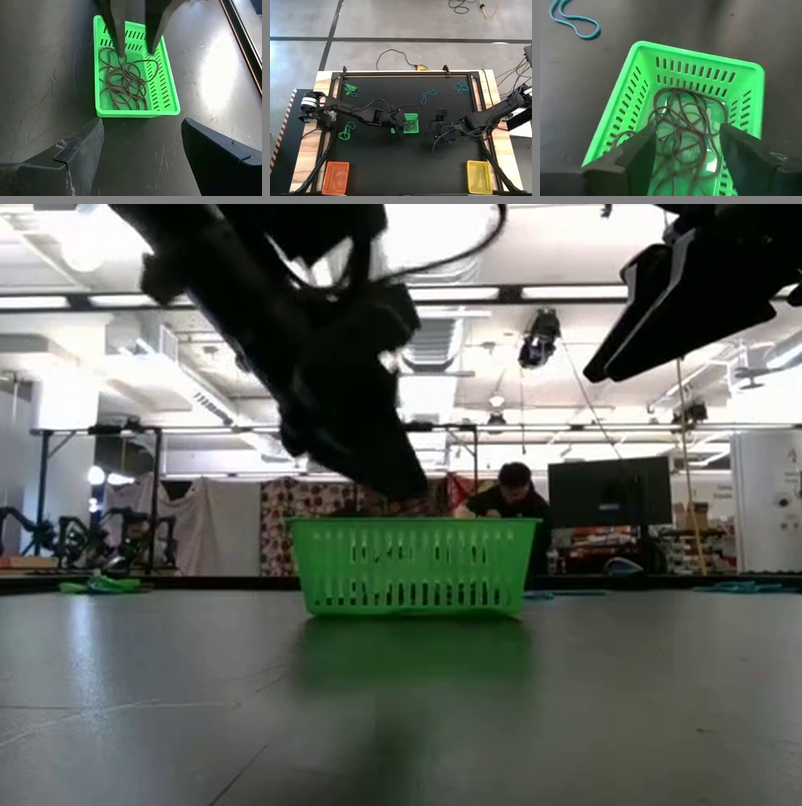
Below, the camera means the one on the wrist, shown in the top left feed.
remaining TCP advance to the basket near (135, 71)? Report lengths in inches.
8.3 in.

